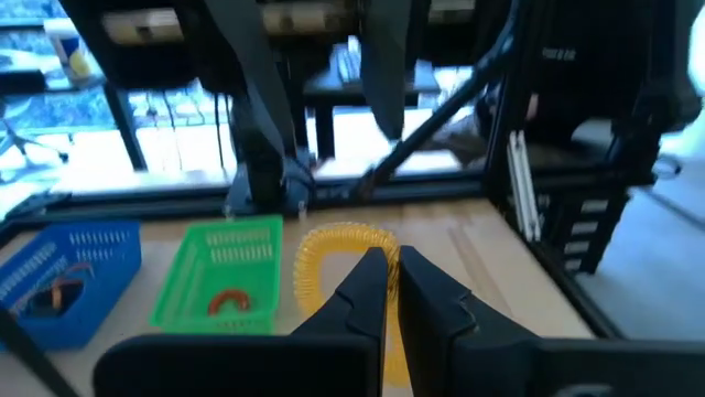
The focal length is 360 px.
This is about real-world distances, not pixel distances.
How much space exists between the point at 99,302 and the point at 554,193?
2.107 feet

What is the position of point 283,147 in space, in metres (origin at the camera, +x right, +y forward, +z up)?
(-0.024, 0.120, 0.018)

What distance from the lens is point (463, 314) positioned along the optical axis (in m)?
0.07

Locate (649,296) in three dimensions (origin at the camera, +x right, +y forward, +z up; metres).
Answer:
(1.122, 1.349, -0.359)

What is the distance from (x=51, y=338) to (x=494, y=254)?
1.610 ft

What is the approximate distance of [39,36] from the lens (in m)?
2.54

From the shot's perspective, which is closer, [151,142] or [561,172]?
[561,172]

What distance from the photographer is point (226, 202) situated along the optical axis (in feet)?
1.75

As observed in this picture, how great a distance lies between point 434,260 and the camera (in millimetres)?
458

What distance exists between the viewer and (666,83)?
1.645 feet

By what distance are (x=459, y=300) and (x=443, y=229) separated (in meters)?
0.45

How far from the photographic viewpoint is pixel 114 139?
2.83 m

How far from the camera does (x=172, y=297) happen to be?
35.1 centimetres

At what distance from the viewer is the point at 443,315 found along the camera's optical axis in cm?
6.5

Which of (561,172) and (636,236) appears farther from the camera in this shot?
(636,236)

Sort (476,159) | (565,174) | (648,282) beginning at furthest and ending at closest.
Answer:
(648,282) > (476,159) > (565,174)

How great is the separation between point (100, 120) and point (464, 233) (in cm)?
328.6

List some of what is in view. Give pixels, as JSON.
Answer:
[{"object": "green mesh plastic basket", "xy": [220, 275]}]
